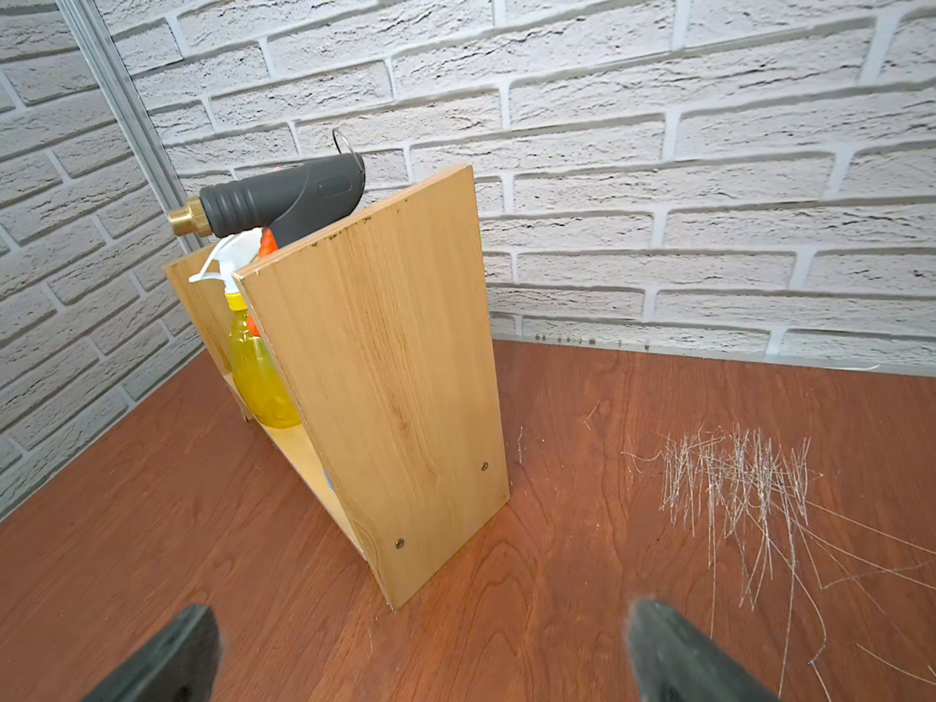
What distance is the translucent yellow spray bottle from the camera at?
43.8 cm.

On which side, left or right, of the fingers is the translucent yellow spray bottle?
Left.

